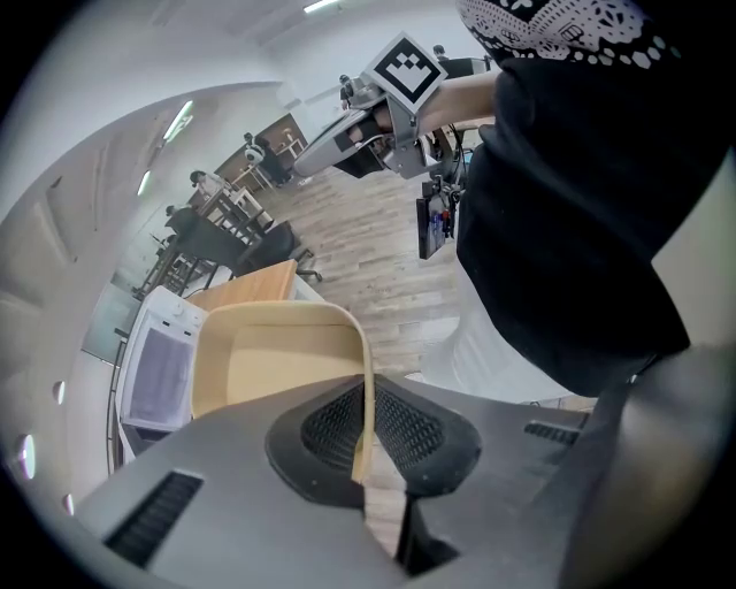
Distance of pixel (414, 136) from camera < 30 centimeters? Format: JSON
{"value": true}
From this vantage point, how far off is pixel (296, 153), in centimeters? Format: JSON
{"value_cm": 343.4}
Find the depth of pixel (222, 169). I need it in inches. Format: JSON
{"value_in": 131.7}
